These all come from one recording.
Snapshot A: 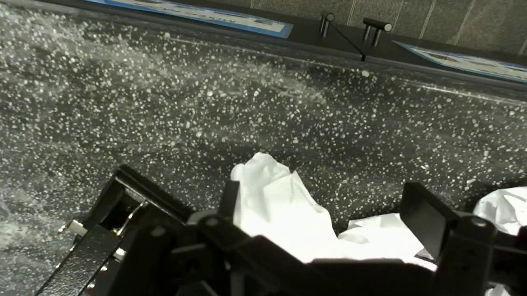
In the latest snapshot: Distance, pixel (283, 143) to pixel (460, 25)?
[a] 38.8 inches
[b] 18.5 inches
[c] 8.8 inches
[a] 38.8 inches
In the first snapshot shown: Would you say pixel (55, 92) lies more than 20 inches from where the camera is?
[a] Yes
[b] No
[b] No
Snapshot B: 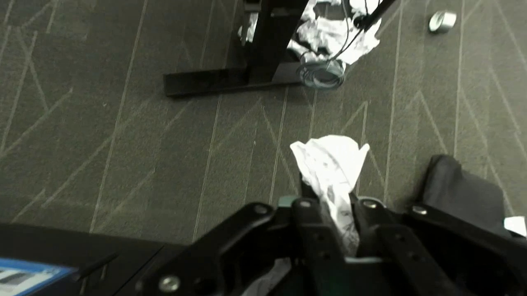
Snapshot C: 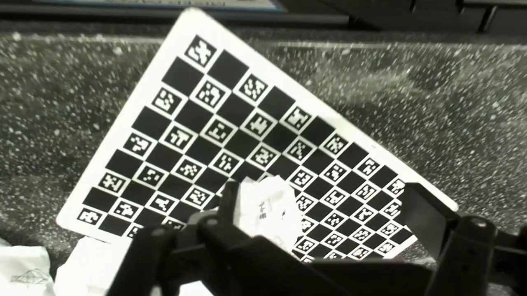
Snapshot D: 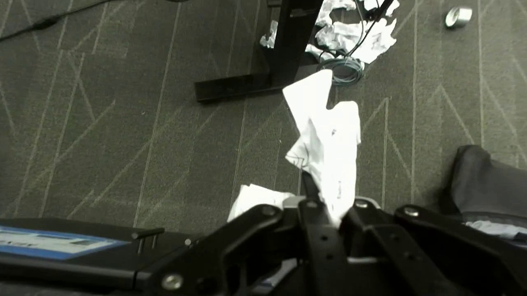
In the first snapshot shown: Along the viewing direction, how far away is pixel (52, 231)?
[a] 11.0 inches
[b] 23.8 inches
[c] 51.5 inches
[a] 11.0 inches
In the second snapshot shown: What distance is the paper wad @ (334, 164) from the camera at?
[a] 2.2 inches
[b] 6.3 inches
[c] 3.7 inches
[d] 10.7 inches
[b] 6.3 inches
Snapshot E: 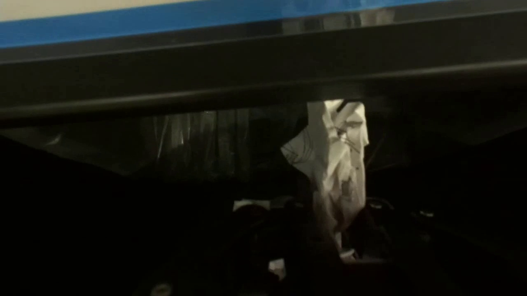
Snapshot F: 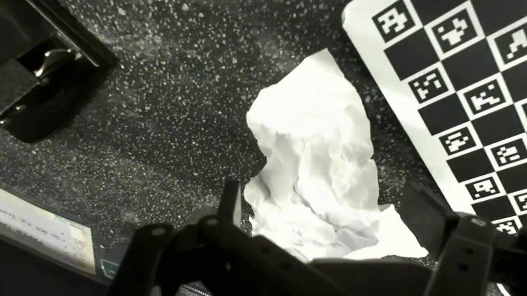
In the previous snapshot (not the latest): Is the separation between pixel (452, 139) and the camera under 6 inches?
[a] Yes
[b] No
[b] No
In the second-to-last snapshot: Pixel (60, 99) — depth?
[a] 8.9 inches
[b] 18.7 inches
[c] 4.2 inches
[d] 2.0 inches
[c] 4.2 inches
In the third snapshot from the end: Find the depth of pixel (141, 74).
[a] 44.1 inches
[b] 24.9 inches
[a] 44.1 inches
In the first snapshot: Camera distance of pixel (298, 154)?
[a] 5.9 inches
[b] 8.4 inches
[b] 8.4 inches
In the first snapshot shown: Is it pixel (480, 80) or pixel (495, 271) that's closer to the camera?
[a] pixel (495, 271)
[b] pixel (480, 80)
[a] pixel (495, 271)
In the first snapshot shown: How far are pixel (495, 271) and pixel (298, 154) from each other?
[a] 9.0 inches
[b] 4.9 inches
[b] 4.9 inches
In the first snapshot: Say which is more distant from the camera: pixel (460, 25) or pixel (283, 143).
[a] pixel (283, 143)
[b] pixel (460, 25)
[b] pixel (460, 25)
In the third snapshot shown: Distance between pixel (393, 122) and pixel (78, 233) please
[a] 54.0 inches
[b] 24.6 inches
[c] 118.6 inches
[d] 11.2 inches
[d] 11.2 inches
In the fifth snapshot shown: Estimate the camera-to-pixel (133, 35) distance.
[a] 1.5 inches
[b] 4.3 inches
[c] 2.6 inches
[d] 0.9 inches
[b] 4.3 inches
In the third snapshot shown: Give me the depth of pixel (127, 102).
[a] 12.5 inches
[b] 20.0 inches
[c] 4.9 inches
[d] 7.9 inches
[d] 7.9 inches
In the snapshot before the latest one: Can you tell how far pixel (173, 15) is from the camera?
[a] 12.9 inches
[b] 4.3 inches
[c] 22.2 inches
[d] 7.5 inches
[b] 4.3 inches
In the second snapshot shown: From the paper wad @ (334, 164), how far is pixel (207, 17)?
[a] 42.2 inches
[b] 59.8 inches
[a] 42.2 inches
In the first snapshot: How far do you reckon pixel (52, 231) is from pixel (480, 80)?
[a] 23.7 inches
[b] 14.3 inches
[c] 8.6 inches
[b] 14.3 inches
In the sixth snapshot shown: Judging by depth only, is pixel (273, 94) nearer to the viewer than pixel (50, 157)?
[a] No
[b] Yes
[b] Yes
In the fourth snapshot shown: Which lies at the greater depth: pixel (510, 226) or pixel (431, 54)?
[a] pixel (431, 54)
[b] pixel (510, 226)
[a] pixel (431, 54)
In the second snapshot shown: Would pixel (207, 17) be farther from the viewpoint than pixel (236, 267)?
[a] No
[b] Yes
[b] Yes
